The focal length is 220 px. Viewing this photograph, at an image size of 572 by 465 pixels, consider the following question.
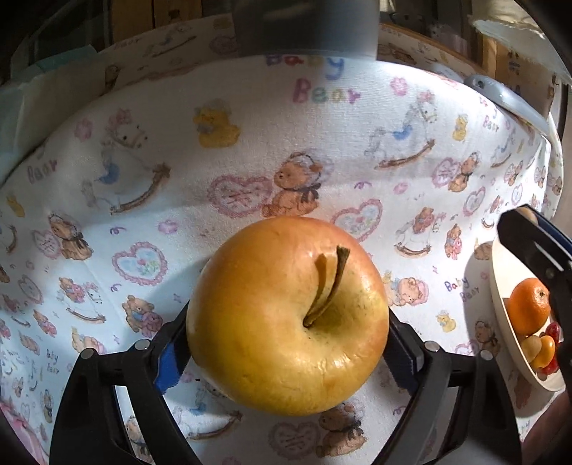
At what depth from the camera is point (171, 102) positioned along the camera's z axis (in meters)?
0.058

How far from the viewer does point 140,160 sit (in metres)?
0.069

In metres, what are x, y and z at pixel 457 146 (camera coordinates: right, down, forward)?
(0.108, -0.057, 0.096)

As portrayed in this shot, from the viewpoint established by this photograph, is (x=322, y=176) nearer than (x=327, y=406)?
No

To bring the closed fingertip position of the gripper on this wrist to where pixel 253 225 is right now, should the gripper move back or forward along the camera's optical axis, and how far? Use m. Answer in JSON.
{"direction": "back", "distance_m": 0.050}

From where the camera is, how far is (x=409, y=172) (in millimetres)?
106

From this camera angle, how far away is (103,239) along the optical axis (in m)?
0.088

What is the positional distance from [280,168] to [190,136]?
0.129 ft

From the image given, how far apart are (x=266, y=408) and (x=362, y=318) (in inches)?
1.89

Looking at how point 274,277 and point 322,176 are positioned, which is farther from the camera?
point 322,176

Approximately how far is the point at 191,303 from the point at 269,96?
8.0cm

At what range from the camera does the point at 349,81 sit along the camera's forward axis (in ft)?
0.216

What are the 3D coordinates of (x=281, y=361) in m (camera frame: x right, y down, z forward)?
(-0.001, 0.039, 0.061)

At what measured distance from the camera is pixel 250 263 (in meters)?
0.068

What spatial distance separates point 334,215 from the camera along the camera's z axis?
0.386ft

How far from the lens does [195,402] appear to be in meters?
0.099

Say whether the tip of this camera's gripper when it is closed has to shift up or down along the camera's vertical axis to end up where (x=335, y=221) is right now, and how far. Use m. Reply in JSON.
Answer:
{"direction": "up", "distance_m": 0.044}

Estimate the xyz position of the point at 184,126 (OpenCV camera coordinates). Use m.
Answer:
(-0.036, -0.040, 0.066)

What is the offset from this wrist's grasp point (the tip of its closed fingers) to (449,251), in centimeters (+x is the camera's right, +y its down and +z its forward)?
(15.1, -2.3, 2.9)

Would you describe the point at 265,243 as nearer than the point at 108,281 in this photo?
Yes

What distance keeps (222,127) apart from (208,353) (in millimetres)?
79

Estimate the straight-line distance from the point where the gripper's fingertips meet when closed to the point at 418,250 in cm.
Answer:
11.2

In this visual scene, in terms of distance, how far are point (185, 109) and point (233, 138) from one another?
0.022 meters

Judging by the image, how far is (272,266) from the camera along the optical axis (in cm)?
6.8
